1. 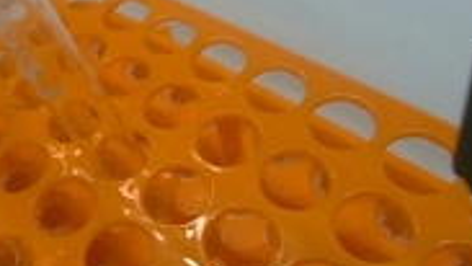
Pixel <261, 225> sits 150 millimeters from the camera.
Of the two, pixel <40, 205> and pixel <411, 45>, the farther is pixel <411, 45>.
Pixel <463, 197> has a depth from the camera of 148 millimeters.
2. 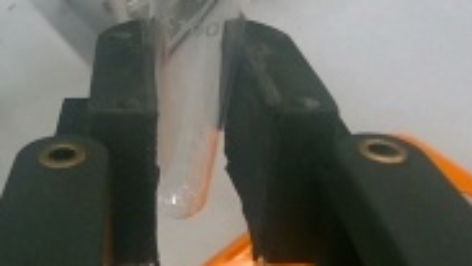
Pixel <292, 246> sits 88 millimeters from the camera.
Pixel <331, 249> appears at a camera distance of 82 millimeters.
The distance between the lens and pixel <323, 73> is 326 millimeters.
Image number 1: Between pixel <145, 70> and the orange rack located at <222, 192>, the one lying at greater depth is pixel <145, 70>.
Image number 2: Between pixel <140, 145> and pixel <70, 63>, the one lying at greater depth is pixel <70, 63>.
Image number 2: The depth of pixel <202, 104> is 89 millimeters.
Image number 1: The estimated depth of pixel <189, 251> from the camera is 144 millimeters.
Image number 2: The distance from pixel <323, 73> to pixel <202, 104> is 245 millimeters.
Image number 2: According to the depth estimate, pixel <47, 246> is 56 millimeters from the camera.
